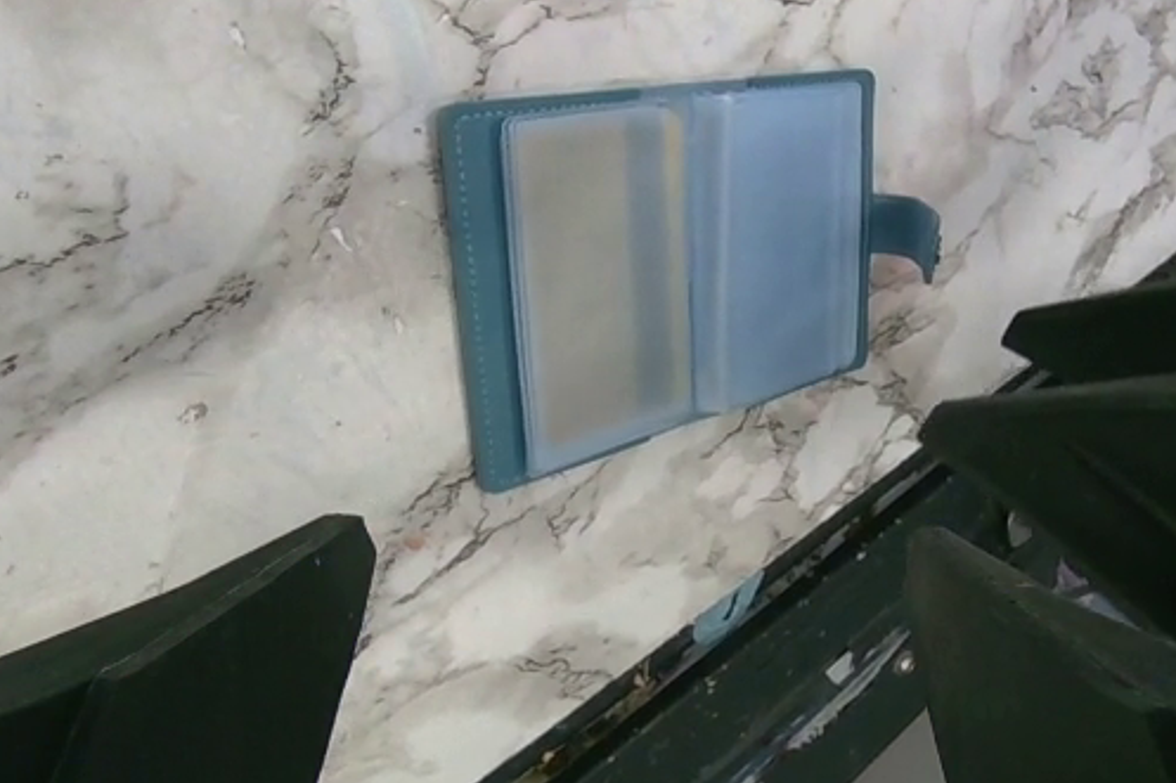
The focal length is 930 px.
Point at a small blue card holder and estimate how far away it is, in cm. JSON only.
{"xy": [663, 247], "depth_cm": 26.5}
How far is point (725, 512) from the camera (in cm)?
33.0
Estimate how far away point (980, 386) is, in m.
0.418
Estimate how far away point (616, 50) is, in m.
0.247
